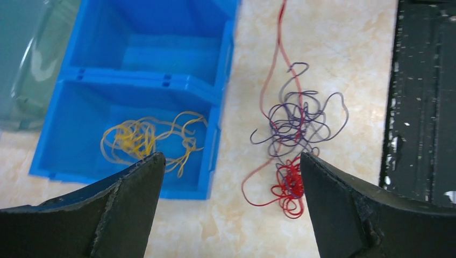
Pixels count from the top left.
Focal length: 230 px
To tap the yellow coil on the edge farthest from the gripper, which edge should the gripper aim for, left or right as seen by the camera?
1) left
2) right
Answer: 1) left
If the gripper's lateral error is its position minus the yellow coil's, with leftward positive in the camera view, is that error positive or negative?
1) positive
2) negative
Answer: 2) negative
